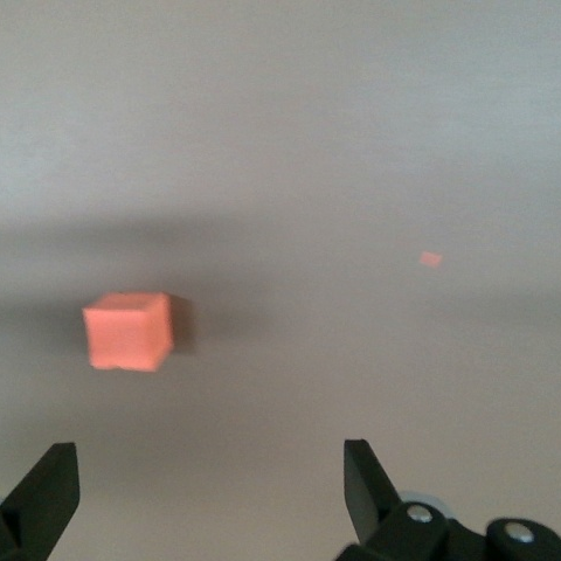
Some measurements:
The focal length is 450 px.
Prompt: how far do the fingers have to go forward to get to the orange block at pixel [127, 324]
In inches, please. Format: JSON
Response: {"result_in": 9.3}

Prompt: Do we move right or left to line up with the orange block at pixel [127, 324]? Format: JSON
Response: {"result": "left"}

